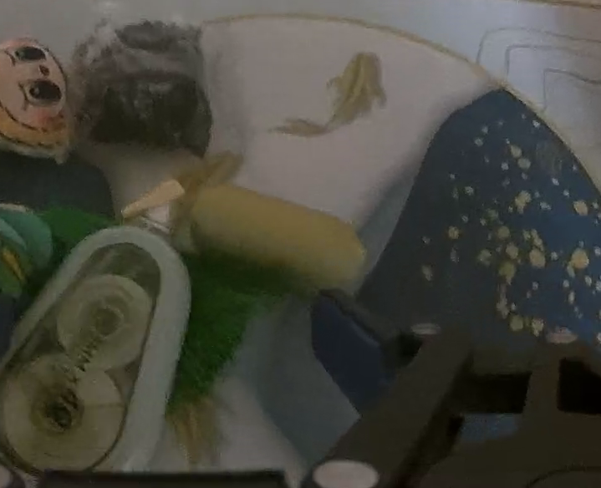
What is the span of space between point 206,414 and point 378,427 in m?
0.106

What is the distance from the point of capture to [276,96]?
0.223 metres

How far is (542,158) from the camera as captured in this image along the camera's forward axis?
0.215 m

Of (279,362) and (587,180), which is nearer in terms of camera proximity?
(279,362)

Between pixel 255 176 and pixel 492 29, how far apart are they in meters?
0.124

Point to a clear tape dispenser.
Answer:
(87, 337)

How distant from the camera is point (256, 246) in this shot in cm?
17.5

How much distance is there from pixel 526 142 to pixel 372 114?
59 millimetres

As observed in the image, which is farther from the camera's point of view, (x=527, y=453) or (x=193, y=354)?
(x=193, y=354)

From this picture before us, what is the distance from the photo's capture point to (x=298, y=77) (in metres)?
0.227

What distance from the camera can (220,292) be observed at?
0.577 ft

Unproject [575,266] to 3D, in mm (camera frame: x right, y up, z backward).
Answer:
(93, -10, -196)

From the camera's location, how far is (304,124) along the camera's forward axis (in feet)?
0.713

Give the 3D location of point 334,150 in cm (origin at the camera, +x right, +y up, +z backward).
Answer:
(1.2, 3.1, -21.3)

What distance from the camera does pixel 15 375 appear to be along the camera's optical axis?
0.482 ft

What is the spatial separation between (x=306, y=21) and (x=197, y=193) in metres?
0.094

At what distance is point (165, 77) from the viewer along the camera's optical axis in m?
0.191
